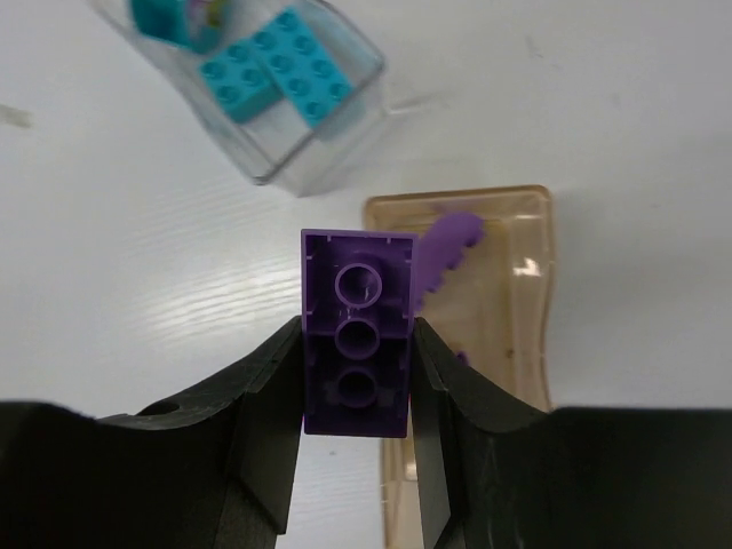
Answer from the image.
Q: depth from camera for the spot at pixel (662,230)
Options: 51.5cm | 24.5cm
A: 24.5cm
Q: depth from camera for the spot at pixel (380,445)
Options: 14.3cm | 7.9cm | 25.9cm | 46.9cm
A: 25.9cm
Q: depth from camera for the spot at pixel (211,526)
Options: 4.5cm | 6.7cm
A: 6.7cm
Q: depth from camera for the spot at pixel (276,87)
Options: 4.6cm | 8.0cm | 24.8cm | 14.1cm
A: 24.8cm
Q: depth from camera for the spot at pixel (272,383)
Options: 5.5cm | 9.3cm
A: 9.3cm
Q: depth from camera for the spot at pixel (411,355)
Options: 21.0cm | 12.6cm
A: 12.6cm
